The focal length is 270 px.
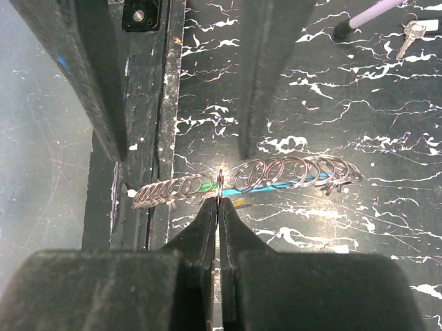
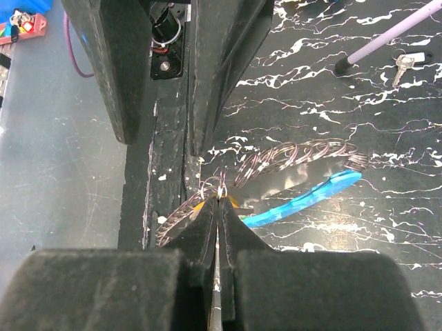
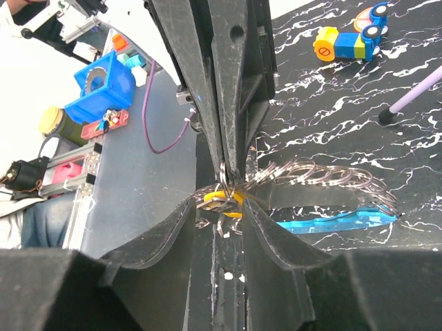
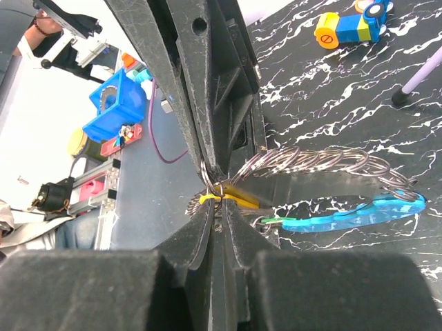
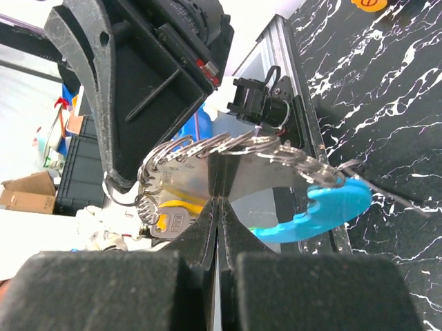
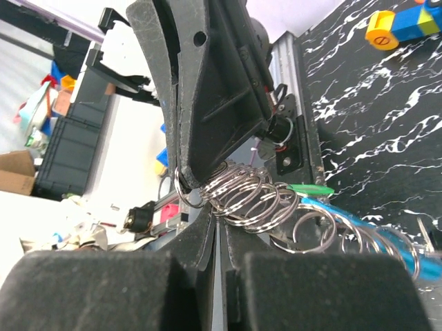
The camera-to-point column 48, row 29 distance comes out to 77.6 centimetres.
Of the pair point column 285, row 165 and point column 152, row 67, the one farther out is point column 285, row 165.
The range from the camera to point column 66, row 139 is 221.4 centimetres.
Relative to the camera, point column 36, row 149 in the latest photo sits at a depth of 216.6 centimetres.
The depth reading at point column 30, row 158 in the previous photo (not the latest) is 237.9 centimetres.
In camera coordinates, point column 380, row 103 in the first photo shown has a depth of 36.6 centimetres.
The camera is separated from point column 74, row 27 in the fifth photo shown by 16.1 centimetres.
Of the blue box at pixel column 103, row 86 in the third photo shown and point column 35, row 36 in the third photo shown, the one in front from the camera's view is the blue box at pixel column 103, row 86 in the third photo shown.
